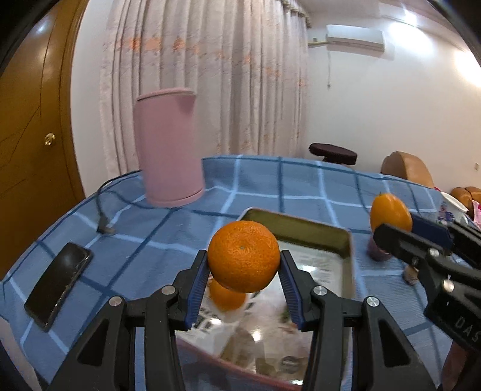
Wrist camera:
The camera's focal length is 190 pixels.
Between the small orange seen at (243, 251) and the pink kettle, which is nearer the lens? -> The nearer one is the small orange.
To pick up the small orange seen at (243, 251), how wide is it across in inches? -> I'd put it at 1.7 inches.
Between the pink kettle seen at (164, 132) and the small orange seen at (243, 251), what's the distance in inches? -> approx 11.1 inches
